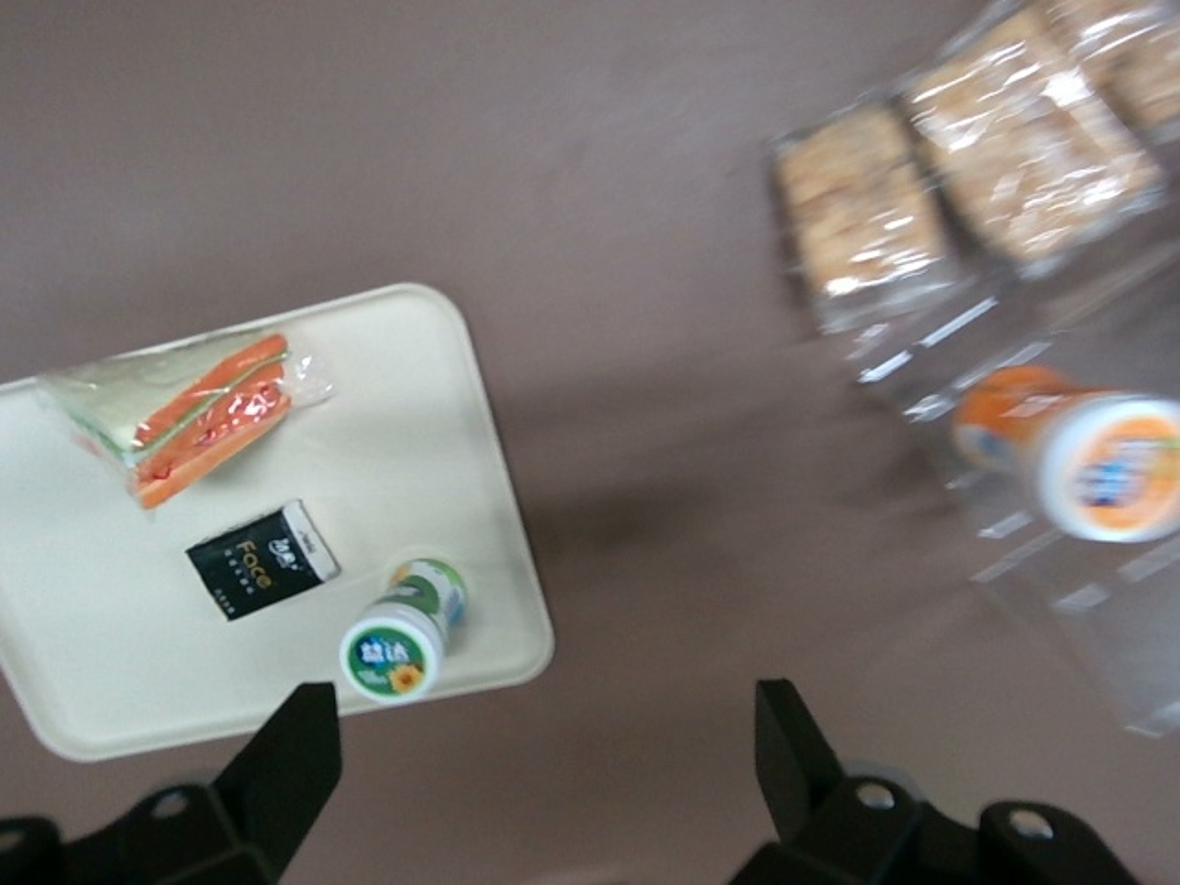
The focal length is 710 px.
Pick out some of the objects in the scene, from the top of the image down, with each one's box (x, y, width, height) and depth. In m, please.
plastic wrapped cracker: [903, 9, 260, 266], 0.343 m
plastic wrapped cracker: [774, 103, 181, 229], 0.351 m
clear plastic container: [850, 203, 330, 533], 0.404 m
white tray: [0, 284, 553, 477], 0.494 m
wrapped sandwich: [39, 332, 252, 177], 0.356 m
orange white bottle: [953, 365, 227, 177], 0.252 m
black eraser: [186, 502, 153, 118], 0.438 m
white green bottle: [339, 559, 127, 145], 0.383 m

